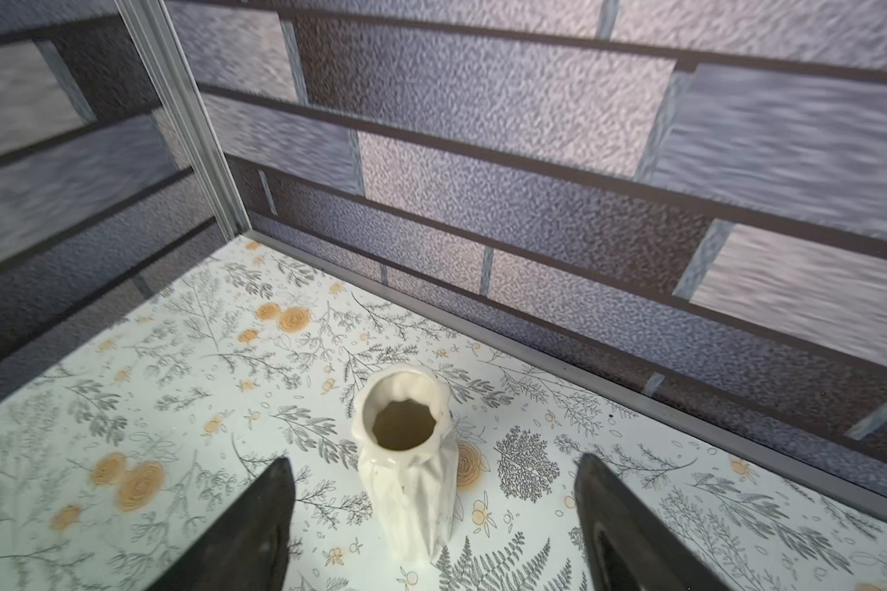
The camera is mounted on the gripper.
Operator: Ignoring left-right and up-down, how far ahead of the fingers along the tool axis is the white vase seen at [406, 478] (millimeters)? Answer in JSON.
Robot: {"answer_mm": 66}
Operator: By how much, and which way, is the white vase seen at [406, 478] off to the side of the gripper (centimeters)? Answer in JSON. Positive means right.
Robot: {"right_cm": -1.4}
